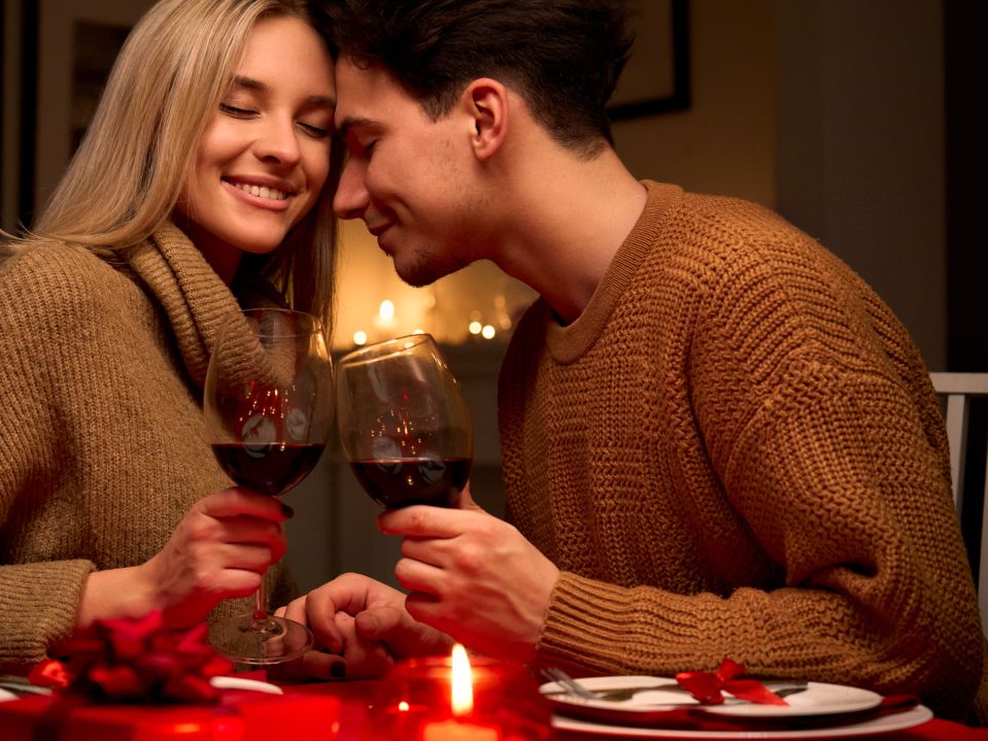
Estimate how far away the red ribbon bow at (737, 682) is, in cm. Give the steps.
Edge pixels: (675, 676), (786, 703)
Actual size ≈ 8.3 cm
Apparent size = sqrt((786 - 675)^2 + (703 - 676)^2) = 114 px
Focal length ≈ 1280 px
Depth = focal length * actual size / apparent size = 1280 * 8.3 / 114 = 93.2 cm
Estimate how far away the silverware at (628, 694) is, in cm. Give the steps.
Edge pixels: (549, 682), (807, 687)
Actual size ≈ 19.6 cm
Apparent size = sqrt((807 - 549)^2 + (687 - 682)^2) = 258 px
Depth = focal length * actual size / apparent size = 1280 * 19.6 / 258 = 97.2 cm
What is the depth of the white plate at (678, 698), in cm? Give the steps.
Edge pixels: (541, 692), (880, 703)
Actual size ≈ 24.8 cm
Apparent size = sqrt((880 - 541)^2 + (703 - 692)^2) = 339 px
Depth = focal length * actual size / apparent size = 1280 * 24.8 / 339 = 93.6 cm
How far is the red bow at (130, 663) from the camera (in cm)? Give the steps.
Edge pixels: (42, 663), (231, 663)
Actual size ≈ 10.1 cm
Apparent size = 231 - 42 = 189 px
Depth = focal length * actual size / apparent size = 1280 * 10.1 / 189 = 68.4 cm
